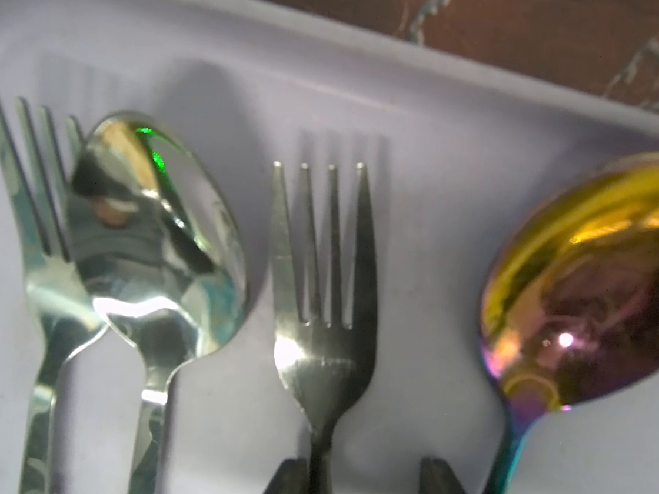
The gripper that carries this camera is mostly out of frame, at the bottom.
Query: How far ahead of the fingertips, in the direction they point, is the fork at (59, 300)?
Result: 1.5 centimetres.
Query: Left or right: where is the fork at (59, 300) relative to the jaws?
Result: Looks like left.
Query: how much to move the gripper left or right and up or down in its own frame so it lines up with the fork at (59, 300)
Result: Go 7.2 centimetres left and 3.8 centimetres up.
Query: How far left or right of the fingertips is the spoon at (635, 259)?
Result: That's 4.2 centimetres right.
